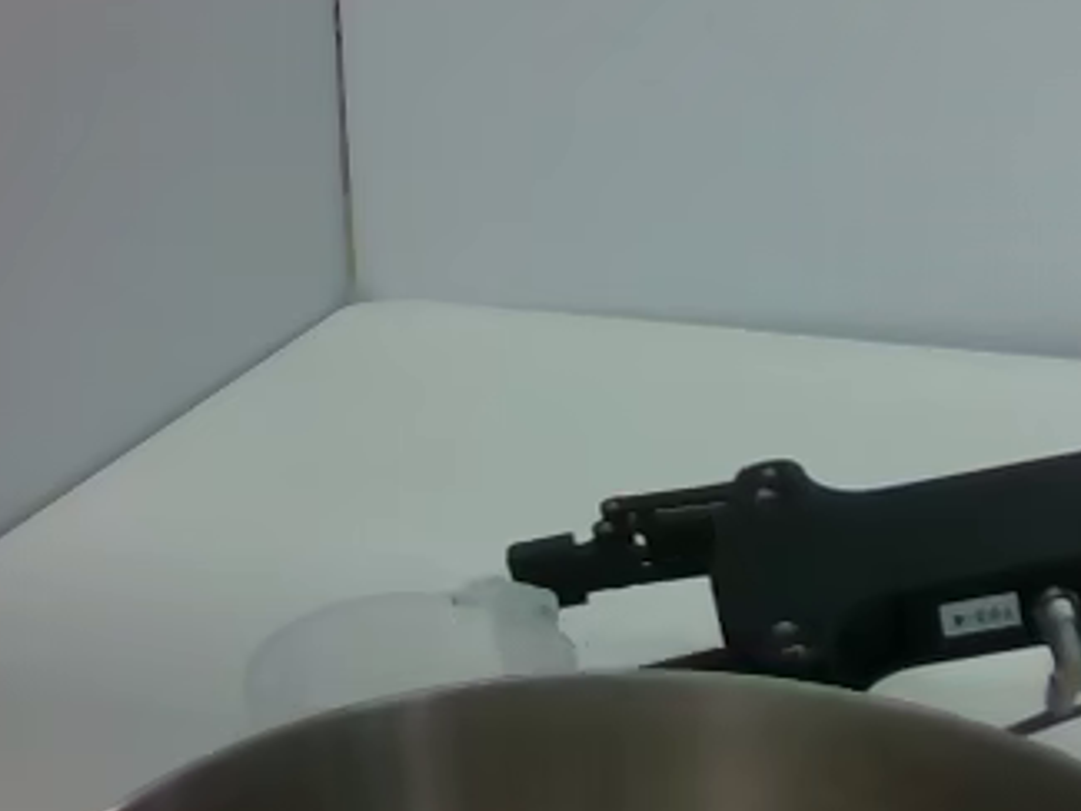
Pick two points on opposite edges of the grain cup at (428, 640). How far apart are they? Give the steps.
Physical size ≈ 9.5 cm
Edges: (246, 675), (557, 617)
Size in the image = sqrt((557 - 246)^2 + (675 - 617)^2) = 316 px
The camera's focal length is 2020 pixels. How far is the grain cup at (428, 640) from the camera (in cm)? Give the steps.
Distance = focal length * physical size / size in the image = 2020 * 9.5 / 316 = 60.7 cm
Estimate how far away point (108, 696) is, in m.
0.58
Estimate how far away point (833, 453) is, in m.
0.73
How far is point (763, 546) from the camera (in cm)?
47.8
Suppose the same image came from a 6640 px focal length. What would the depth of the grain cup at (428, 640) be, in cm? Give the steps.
Distance = focal length * physical size / size in the image = 6640 * 9.5 / 316 = 199.6 cm
